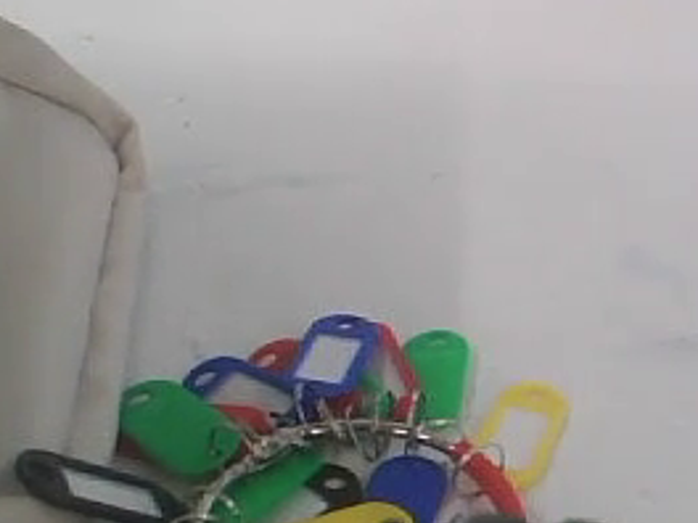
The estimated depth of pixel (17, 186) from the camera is 43.6 cm.
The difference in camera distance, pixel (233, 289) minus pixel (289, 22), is -18.1 cm.
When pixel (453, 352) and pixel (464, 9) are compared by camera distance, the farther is pixel (464, 9).
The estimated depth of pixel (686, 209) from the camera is 48.4 cm.
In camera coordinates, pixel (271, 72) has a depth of 58.7 cm.
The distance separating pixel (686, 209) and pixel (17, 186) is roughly 23.6 cm.
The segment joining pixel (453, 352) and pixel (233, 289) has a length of 8.4 cm.
